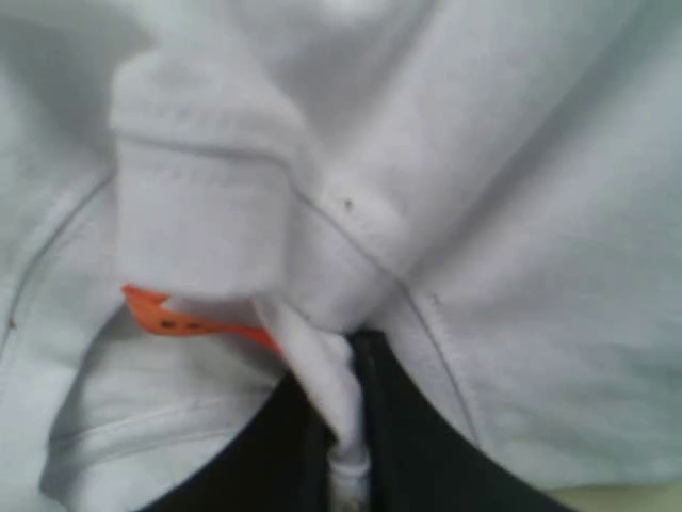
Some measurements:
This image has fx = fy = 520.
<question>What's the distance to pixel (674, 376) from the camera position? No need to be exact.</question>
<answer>12 cm.</answer>
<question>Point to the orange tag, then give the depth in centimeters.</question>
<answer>(187, 321), 11 cm</answer>
